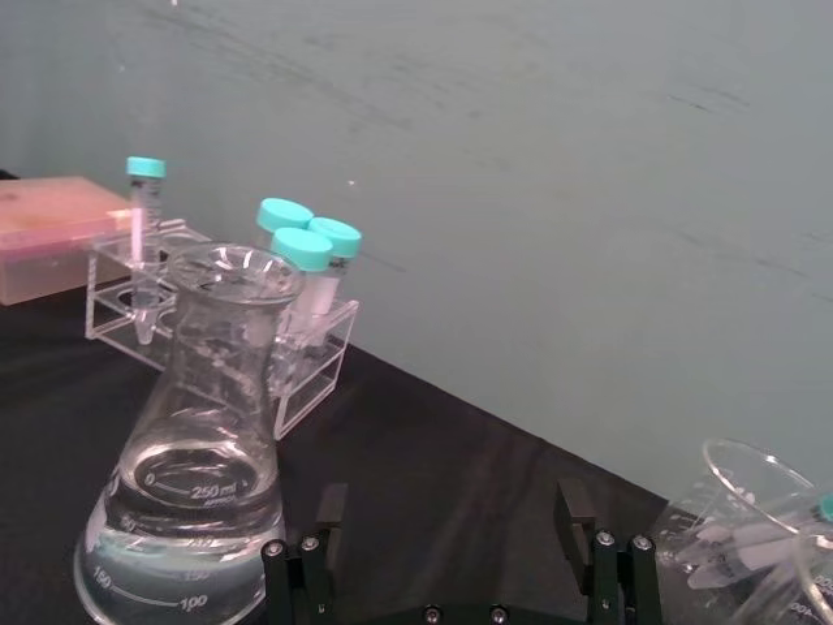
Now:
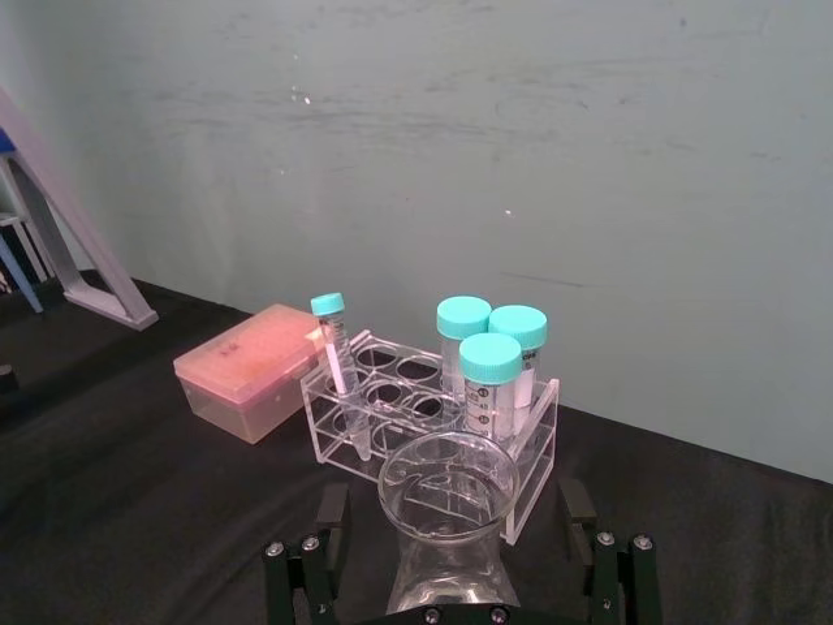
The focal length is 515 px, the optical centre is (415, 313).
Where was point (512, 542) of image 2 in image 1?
[278, 437]
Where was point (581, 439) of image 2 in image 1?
[362, 376]
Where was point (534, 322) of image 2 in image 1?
[349, 234]
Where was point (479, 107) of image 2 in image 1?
[350, 75]
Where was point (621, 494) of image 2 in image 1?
[386, 420]
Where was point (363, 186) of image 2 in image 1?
[213, 114]
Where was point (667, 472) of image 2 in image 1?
[428, 411]
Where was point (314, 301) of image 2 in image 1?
[132, 159]
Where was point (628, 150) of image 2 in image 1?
[466, 158]
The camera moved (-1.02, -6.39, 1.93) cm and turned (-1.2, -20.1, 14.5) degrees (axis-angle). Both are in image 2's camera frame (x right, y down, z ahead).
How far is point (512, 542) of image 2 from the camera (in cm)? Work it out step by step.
In image 1: (278, 437)
Lens distortion: small
Corrected for the turn = (278, 437) rotated by (1.2, 20.1, -14.5) degrees = (493, 430)
Shift in y = 430 - 542 = -112 px
Pixels from centre = 430 - 313 = 117 px
Depth = (focal length * move down - pixels from centre * move ahead) / shift = (515 * (-6.39) - 117 * 1.93) / (-112) = (-3290.85 - 225.81) / (-112) = -3516.66 / (-112) = 31.4 cm
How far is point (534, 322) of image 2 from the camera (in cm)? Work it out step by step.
In image 1: (349, 234)
Lens distortion: small
Corrected for the turn = (349, 234) rotated by (1.2, 20.1, -14.5) degrees = (510, 218)
Shift in y = 218 - 322 = -104 px
Pixels from centre = 218 - 313 = -95 px
Depth = (focal length * move down - pixels from centre * move ahead) / shift = (515 * (-6.39) - (-95) * 1.93) / (-104) = (-3290.85 - (-183.35)) / (-104) = -3107.5 / (-104) = 29.9 cm
